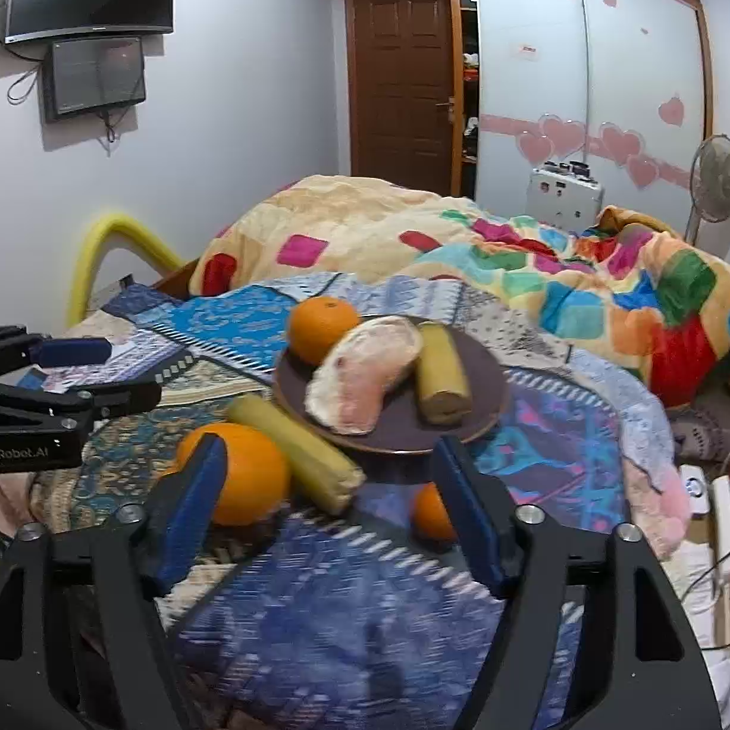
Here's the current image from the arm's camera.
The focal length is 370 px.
Given the peeled pomelo wedge, is the dark plate located at (487, 385) left or right of it in the image?
right
In this gripper camera view, is the peeled pomelo wedge too wide to fit between fingers that open to 1.2 inches?
yes
